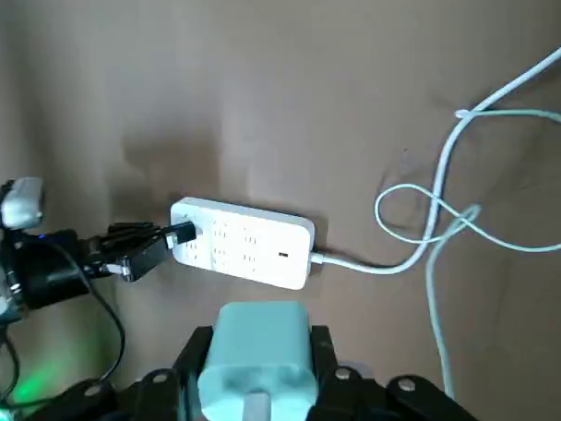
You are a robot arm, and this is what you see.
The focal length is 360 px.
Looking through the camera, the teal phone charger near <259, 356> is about 12.8 cm away.
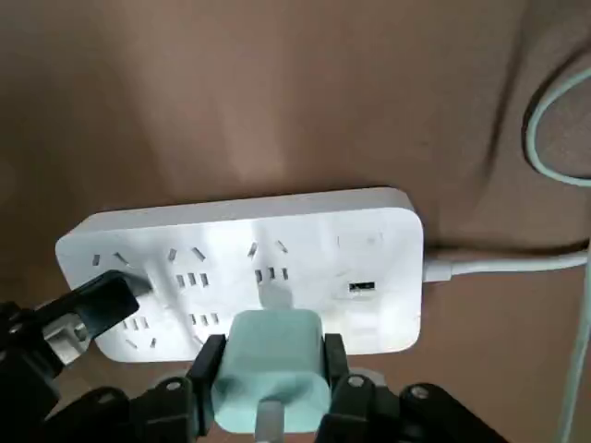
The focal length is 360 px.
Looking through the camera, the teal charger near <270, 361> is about 13.0 cm away.
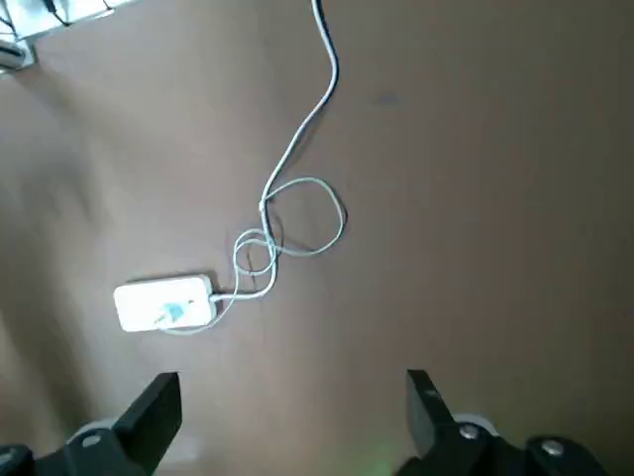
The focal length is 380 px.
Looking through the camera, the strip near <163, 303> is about 70.3 cm away.
